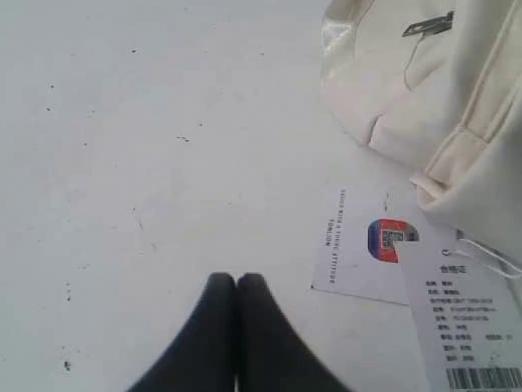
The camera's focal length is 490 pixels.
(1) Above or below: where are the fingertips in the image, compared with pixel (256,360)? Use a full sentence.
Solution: In the image, the fingertips are above pixel (256,360).
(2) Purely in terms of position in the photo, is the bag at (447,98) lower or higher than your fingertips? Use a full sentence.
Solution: In the photo, the bag at (447,98) appears higher than the fingertips.
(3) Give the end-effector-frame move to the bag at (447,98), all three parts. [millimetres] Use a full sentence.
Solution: From the current fingertip position, the bag is reached by moving 81 millimetres to the right, 33 millimetres up and 87 millimetres forward.
